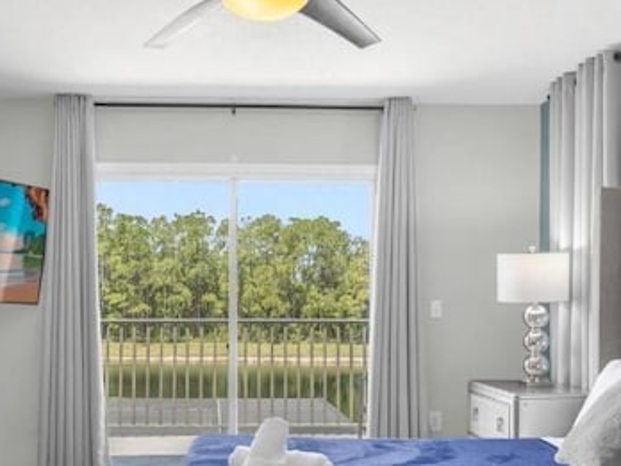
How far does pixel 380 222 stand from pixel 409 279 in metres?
0.41

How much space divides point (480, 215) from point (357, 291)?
983mm

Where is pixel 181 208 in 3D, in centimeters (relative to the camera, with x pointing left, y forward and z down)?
(89, 489, -17)

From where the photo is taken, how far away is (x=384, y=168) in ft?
15.7

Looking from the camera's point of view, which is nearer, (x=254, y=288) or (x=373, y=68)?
(x=373, y=68)

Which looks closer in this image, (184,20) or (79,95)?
(184,20)

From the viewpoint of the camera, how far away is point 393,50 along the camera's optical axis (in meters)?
3.94

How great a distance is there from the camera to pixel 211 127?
480 cm

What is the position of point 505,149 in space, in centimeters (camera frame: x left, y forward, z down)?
(-130, 504, -55)

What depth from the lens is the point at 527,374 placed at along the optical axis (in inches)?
174

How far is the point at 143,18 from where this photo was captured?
338 cm

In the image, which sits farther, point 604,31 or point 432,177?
point 432,177

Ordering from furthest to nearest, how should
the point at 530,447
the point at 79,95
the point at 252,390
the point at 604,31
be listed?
the point at 252,390, the point at 79,95, the point at 604,31, the point at 530,447

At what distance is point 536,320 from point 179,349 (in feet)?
8.02

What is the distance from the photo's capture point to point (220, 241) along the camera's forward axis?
4.92 meters

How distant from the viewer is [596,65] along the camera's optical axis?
4133mm

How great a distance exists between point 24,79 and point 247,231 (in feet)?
5.64

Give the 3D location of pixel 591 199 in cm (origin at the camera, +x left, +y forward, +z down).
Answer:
(-155, 420, -18)

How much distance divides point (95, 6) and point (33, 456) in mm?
2877

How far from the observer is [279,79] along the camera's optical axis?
4.31m

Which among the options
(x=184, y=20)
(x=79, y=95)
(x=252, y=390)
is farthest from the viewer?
(x=252, y=390)

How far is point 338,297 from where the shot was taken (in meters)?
5.22

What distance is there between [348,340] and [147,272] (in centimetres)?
159
